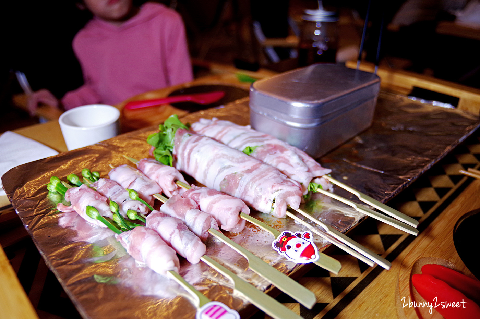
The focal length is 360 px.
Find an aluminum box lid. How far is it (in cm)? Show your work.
Pixel: (313, 91)
Edges: (249, 99), (379, 82)
Size in the image = √((379 - 249)² + (99 - 82)²) = 131 px
Real size ≈ 13.7 cm
Depth = focal length · real size / size in the image = 360 · 13.7 / 131 = 37.6 cm
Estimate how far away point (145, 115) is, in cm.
48.0
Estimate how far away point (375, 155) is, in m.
0.39
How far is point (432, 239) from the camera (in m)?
0.32
